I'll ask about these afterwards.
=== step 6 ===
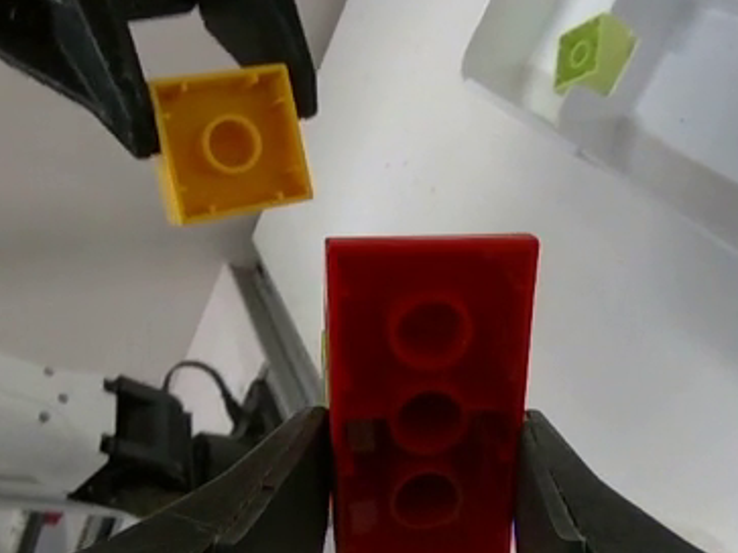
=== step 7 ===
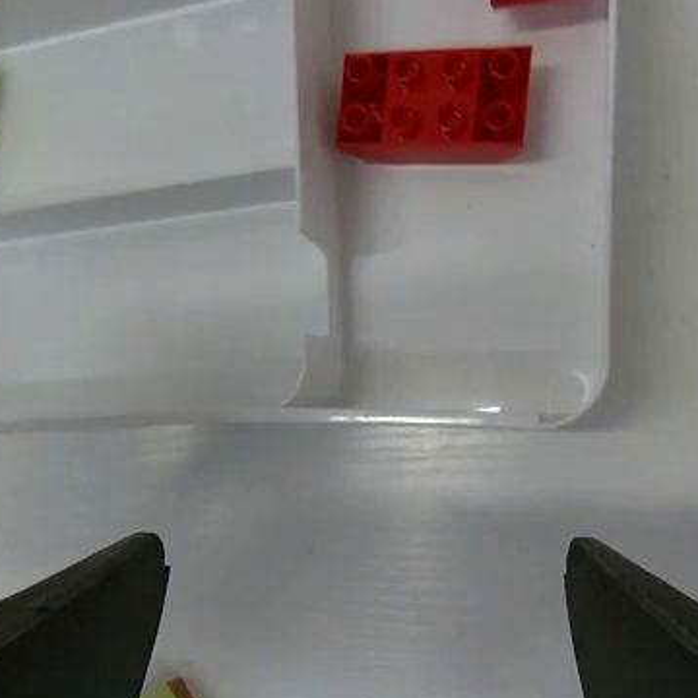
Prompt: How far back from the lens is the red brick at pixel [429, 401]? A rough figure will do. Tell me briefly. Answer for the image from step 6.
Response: I'd estimate 0.13 m.

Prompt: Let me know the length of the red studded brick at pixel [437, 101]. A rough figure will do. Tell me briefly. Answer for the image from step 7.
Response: I'd say 0.06 m.

